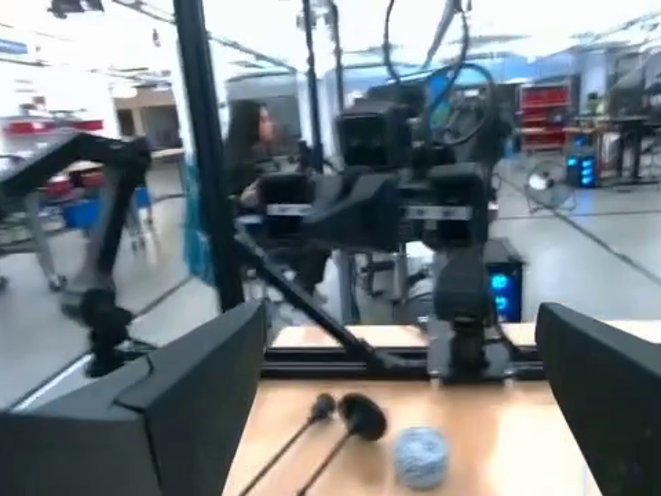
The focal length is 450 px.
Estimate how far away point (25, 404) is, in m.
2.103
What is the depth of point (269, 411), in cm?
62.8
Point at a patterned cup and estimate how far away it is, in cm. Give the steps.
Pixel: (417, 452)
Opposite edges: (394, 458), (446, 458)
Size in the image = 446 − 394 = 52 px
Actual size ≈ 5.6 cm
Depth = focal length × actual size ÷ size in the image = 450 × 5.6 ÷ 52 = 48.5 cm
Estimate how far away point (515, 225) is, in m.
4.561
